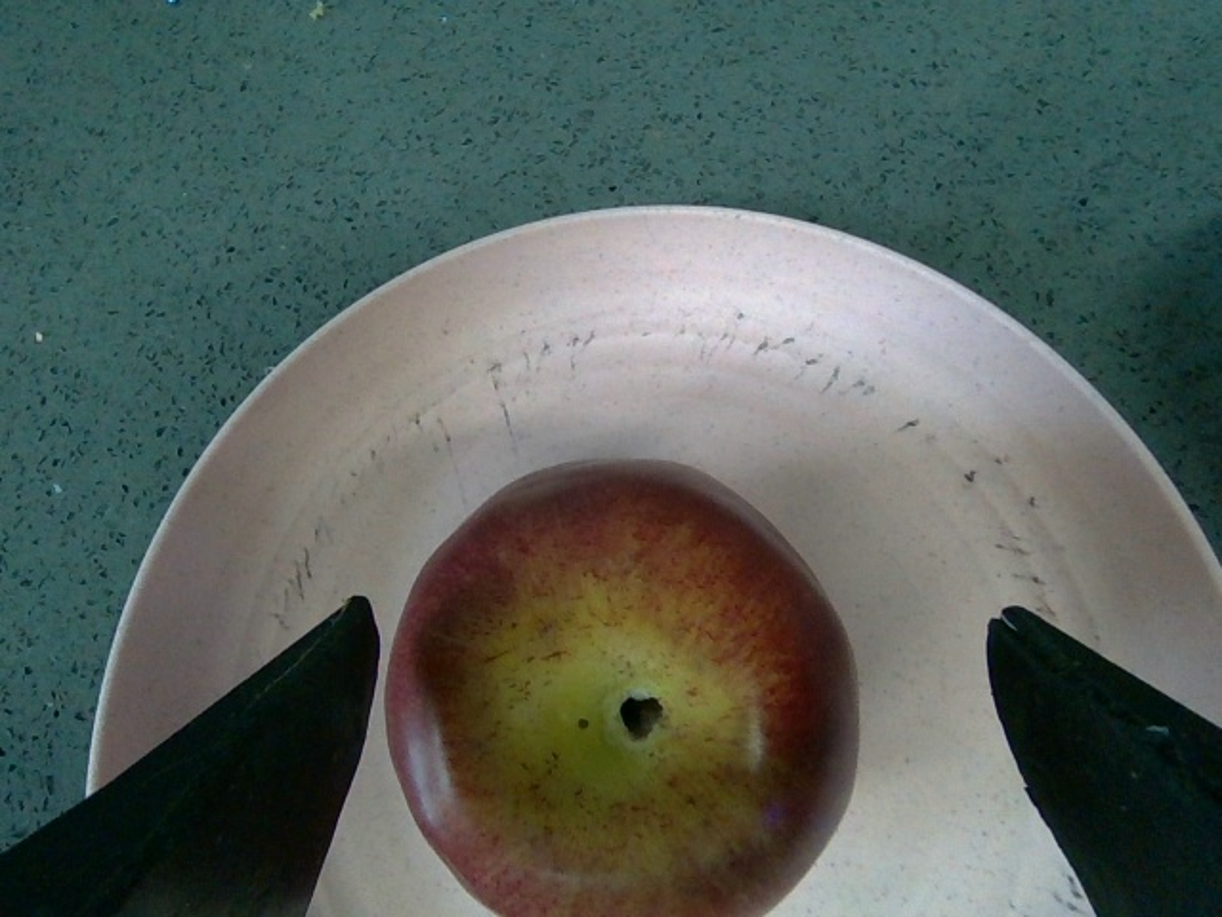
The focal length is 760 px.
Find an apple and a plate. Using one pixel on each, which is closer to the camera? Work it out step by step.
Apple: pixel (621, 682), depth ~ 10.1 cm
Plate: pixel (944, 469), depth ~ 18.0 cm
Depths: 10.1 < 18.0
Closer: apple
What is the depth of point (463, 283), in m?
0.188
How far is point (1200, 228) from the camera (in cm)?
20.6
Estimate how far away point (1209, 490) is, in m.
0.181
